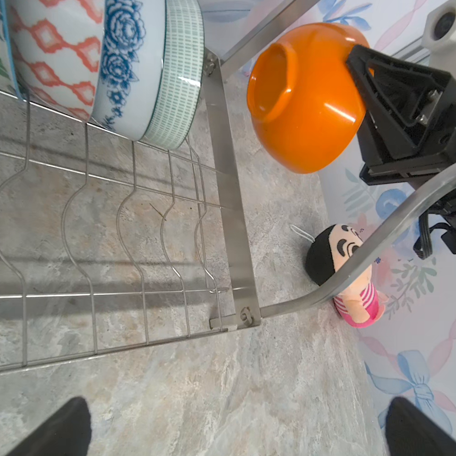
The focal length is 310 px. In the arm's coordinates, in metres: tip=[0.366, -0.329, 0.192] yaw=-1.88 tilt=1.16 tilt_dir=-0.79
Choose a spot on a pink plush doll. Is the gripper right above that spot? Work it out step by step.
Pink plush doll: pixel (356, 308)
Going straight down, the gripper lands at: (40, 412)
Gap right in the image ≈ 0.406 m
Gap up in the image ≈ 0.132 m
Image right, in the arm's axes = (cos(yaw), sin(yaw)) = (cos(-1.88), sin(-1.88)) = (-0.304, -0.953)
Image up, in the arm's axes = (-sin(yaw), cos(yaw)) = (0.953, -0.304)
Move = gap right × image right + gap up × image up = 0.406 × (-0.304, -0.953) + 0.132 × (0.953, -0.304) = (0.002, -0.427) m
Goal = tip + move = (0.366, -0.329) + (0.002, -0.427) = (0.368, -0.756) m
Distance to move = √(0.002² + (-0.427)²) = 0.427 m
Lined up (within 0.02 m)? 0.427 ≥ 0.02, so no
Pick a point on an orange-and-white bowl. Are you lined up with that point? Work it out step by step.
Orange-and-white bowl: pixel (304, 102)
Going straight down, the gripper lands at: (40, 412)
Gap right in the image ≈ 0.070 m
Gap up in the image ≈ 0.187 m
Image right, in the arm's axes = (cos(yaw), sin(yaw)) = (cos(-1.88), sin(-1.88)) = (-0.304, -0.953)
Image up, in the arm's axes = (-sin(yaw), cos(yaw)) = (0.953, -0.304)
Move = gap right × image right + gap up × image up = 0.070 × (-0.304, -0.953) + 0.187 × (0.953, -0.304) = (0.157, -0.124) m
Goal = tip + move = (0.366, -0.329) + (0.157, -0.124) = (0.523, -0.453) m
Distance to move = √(0.157² + (-0.124)²) = 0.200 m
Lined up (within 0.02 m)? 0.200 ≥ 0.02, so no
